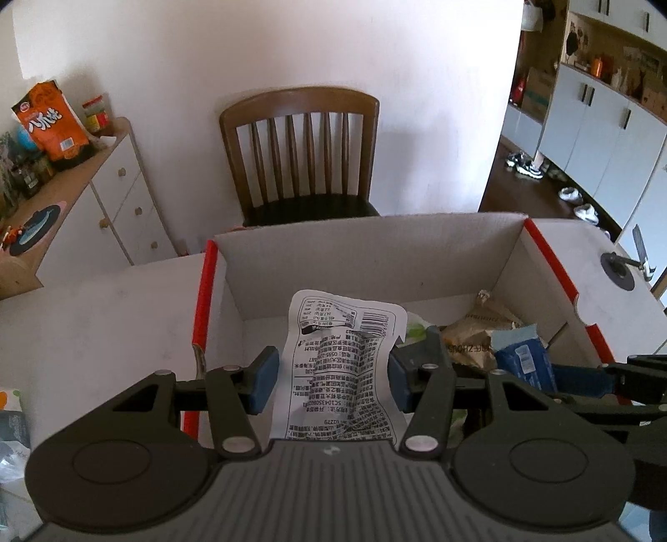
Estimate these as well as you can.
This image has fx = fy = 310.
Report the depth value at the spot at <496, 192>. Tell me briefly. Estimated at 186.8 centimetres.
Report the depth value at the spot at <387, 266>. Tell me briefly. Estimated at 26.8 centimetres.
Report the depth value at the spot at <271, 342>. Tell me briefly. Estimated at 28.5 centimetres.
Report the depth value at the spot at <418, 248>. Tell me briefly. Estimated at 25.6 centimetres.
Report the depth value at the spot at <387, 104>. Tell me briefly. Estimated at 86.1 centimetres.
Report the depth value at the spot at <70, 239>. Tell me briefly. Estimated at 43.9 centimetres.
